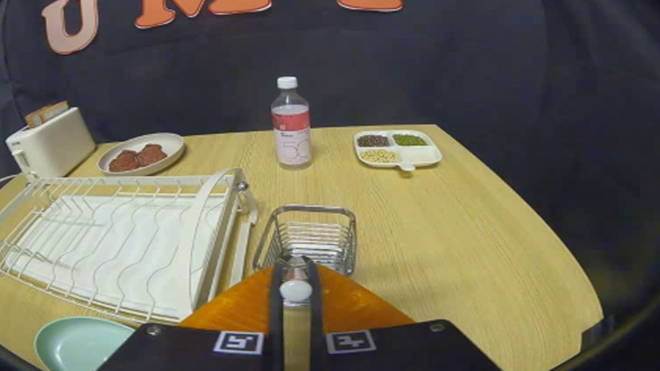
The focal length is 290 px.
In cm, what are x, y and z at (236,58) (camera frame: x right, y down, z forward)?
(-21.9, -35.3, 61.2)

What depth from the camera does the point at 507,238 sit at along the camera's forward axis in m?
0.339

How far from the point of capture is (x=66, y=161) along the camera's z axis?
475 millimetres

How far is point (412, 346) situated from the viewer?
7.0 centimetres

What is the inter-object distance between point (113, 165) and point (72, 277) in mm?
337

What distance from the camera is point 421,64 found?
0.675 metres

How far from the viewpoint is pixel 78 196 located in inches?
15.77

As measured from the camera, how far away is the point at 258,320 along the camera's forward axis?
0.090m

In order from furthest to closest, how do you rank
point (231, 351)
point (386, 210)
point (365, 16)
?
point (365, 16) > point (386, 210) > point (231, 351)

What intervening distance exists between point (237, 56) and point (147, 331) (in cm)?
70.0

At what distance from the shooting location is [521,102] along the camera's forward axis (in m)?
0.743

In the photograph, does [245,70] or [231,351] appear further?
[245,70]

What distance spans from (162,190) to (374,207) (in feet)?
1.147

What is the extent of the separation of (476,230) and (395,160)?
20.7 cm

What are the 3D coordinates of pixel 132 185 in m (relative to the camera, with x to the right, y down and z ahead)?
(-0.360, 0.006, 0.446)

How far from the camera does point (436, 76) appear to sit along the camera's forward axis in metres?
0.699

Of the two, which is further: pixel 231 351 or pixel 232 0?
pixel 232 0
